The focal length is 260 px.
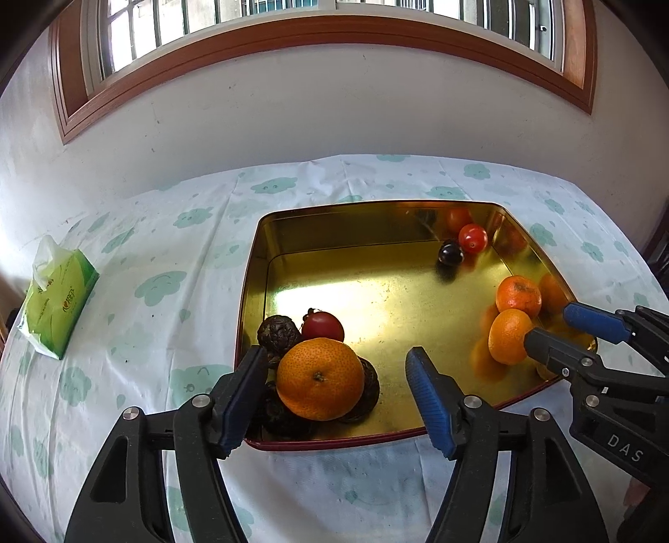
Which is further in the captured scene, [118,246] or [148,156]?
[148,156]

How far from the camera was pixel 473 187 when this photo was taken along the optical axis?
13.45 inches

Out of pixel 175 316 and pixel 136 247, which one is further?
pixel 136 247

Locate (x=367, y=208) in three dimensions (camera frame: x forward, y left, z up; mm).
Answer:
(215, -27, 64)

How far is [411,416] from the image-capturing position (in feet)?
0.468

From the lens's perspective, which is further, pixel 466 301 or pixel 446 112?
pixel 446 112

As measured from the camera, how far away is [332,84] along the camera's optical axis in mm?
399

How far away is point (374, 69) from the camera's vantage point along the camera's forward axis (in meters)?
0.377

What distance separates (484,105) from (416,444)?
2.147 feet

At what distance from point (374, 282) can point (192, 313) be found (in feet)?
0.533

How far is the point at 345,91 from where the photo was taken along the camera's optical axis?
411 mm

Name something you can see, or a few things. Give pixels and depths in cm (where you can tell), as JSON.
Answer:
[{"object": "window", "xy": [334, 25]}, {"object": "gold tray", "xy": [292, 233], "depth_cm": 22.3}]

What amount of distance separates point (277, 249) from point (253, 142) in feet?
1.263

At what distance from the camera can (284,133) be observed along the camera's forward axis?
18.41 inches

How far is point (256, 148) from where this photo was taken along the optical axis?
0.487m

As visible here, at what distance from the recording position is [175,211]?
325mm

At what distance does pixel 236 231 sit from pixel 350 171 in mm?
193

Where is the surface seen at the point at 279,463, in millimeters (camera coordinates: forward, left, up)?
(125, 34, -109)
